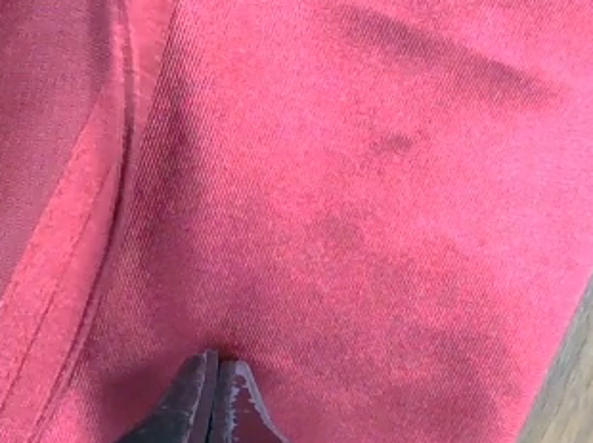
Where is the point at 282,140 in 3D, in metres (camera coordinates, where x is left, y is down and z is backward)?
(0.003, -0.015, -0.140)

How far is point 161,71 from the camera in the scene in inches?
5.22

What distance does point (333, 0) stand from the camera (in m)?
0.137

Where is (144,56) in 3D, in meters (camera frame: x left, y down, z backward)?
(0.027, -0.029, -0.131)

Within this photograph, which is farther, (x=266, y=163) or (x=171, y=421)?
(x=266, y=163)

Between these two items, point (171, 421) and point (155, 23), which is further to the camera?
point (155, 23)

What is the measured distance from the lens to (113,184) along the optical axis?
13.5cm

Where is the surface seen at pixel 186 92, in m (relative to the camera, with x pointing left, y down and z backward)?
(0.020, -0.023, -0.134)

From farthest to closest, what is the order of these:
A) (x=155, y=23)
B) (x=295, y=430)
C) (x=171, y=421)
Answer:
(x=295, y=430)
(x=155, y=23)
(x=171, y=421)

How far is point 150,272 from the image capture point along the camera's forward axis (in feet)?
0.460

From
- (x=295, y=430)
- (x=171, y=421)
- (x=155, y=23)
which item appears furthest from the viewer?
(x=295, y=430)

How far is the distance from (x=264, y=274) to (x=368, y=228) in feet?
0.073

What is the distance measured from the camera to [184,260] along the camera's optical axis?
14.0 centimetres

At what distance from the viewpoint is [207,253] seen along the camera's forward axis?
5.54 inches

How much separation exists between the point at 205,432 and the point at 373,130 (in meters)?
0.068

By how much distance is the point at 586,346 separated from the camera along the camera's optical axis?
0.168 meters

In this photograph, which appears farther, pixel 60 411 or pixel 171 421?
pixel 60 411

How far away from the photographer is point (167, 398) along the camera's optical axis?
0.380 ft

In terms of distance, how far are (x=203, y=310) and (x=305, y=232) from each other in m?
0.025

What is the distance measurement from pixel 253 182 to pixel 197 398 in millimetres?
43

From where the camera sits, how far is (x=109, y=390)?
0.466 ft

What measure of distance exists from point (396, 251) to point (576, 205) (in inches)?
1.53

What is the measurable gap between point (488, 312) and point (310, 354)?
1.50 inches
